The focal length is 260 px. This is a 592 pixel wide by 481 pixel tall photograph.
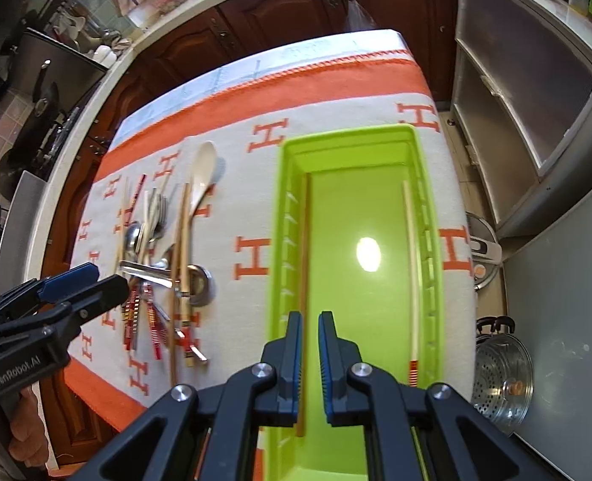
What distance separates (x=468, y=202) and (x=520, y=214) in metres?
0.296

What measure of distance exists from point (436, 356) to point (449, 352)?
0.148 feet

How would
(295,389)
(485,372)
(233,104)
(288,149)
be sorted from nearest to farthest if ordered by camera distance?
(295,389), (288,149), (233,104), (485,372)

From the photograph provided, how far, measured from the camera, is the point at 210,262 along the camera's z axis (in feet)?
0.864

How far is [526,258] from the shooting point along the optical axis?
18.68 inches

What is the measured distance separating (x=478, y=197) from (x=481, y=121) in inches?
11.15

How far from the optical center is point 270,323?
17.1cm

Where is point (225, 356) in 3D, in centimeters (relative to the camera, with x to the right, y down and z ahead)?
(-6.8, 11.0, 22.4)

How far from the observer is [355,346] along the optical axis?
0.094m

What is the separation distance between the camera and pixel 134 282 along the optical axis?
27.4 centimetres

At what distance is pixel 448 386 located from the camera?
6.2 centimetres

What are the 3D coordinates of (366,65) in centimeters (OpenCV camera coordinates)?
(9.2, -24.2, 28.7)

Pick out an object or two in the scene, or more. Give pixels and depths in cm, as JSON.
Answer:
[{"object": "brown chopstick", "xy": [304, 282], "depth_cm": 21.8}]

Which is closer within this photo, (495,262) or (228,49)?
(495,262)

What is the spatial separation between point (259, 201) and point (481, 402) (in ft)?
2.307

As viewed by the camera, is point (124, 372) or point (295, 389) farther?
point (124, 372)

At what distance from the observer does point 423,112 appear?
23.5cm

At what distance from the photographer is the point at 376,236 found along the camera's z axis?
0.211 metres
